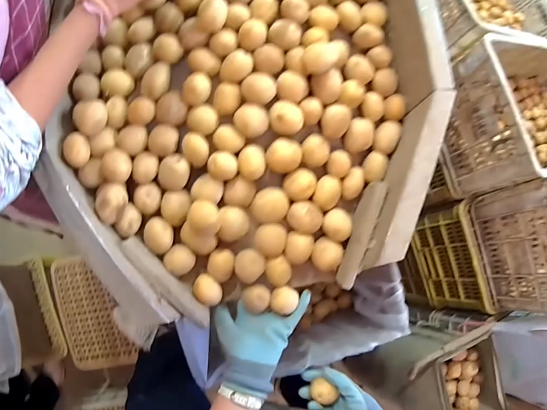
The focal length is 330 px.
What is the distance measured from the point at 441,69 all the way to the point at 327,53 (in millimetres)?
173

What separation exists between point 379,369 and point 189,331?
2.028 ft

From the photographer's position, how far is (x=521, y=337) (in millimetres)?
624

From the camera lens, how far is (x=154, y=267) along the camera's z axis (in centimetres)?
42.6

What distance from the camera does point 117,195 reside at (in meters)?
0.399

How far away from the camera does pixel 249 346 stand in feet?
1.449

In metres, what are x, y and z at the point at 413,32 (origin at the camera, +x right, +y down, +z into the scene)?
(0.203, -0.272, 0.434)

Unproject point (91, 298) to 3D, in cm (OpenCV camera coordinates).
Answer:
(-59.2, 28.1, 91.4)

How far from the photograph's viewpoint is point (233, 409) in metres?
0.395

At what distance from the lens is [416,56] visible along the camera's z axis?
444 millimetres

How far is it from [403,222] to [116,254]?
1.234 ft

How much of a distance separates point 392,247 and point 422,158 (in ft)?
0.424

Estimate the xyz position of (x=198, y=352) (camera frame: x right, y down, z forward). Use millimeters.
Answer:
(-149, 264, 561)

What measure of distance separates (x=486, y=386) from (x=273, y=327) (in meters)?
0.715

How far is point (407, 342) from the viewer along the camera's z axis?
79.5 cm

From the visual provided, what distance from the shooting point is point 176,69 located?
1.488 feet

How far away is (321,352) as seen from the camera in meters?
0.613
